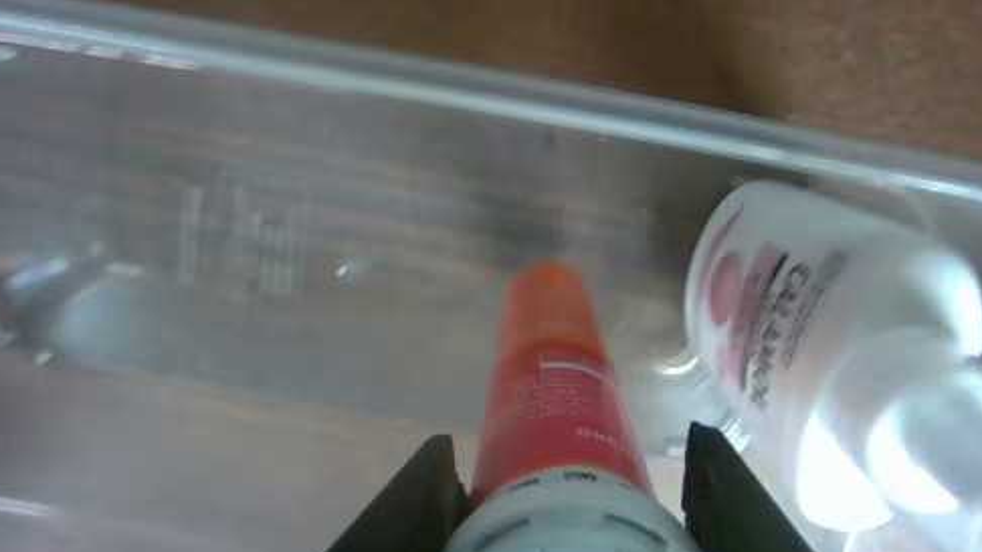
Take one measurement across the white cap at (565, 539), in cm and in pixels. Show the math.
True size ≈ 2.7 cm
Endpoints: (453, 539), (690, 539)
Apparent size = 690 - 453 = 237 px
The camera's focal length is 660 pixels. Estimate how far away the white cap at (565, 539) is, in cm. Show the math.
Depth = focal length × true size / apparent size = 660 × 2.7 / 237 = 7.5 cm
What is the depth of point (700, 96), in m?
0.211
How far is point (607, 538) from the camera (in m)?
0.068
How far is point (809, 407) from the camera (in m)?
0.129
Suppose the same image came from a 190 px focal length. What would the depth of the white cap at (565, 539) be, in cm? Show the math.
Depth = focal length × true size / apparent size = 190 × 2.7 / 237 = 2.2 cm
